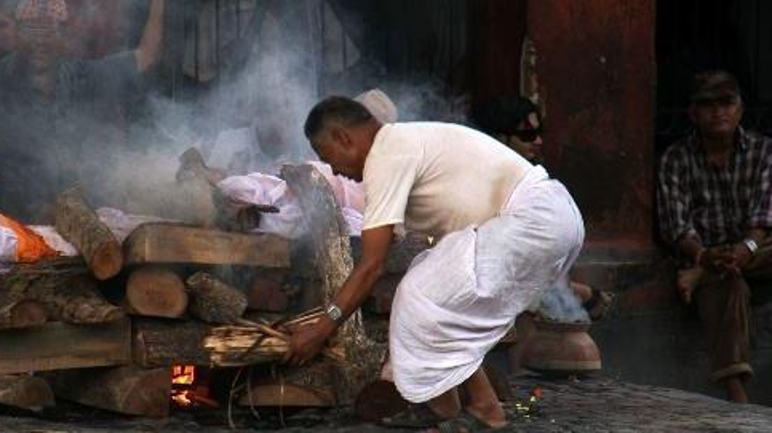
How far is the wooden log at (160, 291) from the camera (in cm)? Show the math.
Endpoints: (124, 294), (188, 295)
Physical size: about 27.1 cm
Size in the image = sqrt((188 - 124)^2 + (295 - 294)^2) = 64 px
Focal length: about 3020 px
Depth = focal length * physical size / size in the image = 3020 * 27.1 / 64 = 1278.8 cm
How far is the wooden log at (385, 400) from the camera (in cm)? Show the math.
Endpoints: (354, 404), (409, 404)
Physical size: about 23.5 cm
Size in the image = 409 - 354 = 55 px
Depth = focal length * physical size / size in the image = 3020 * 23.5 / 55 = 1290.4 cm
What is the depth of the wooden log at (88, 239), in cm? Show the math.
Endpoints: (57, 197), (119, 273)
Physical size: about 41.9 cm
Size in the image = sqrt((119 - 57)^2 + (273 - 197)^2) = 98 px
Depth = focal length * physical size / size in the image = 3020 * 41.9 / 98 = 1291.2 cm
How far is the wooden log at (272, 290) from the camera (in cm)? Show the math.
Endpoints: (245, 291), (299, 291)
Physical size: about 23.8 cm
Size in the image = 299 - 245 = 54 px
Depth = focal length * physical size / size in the image = 3020 * 23.8 / 54 = 1331.0 cm
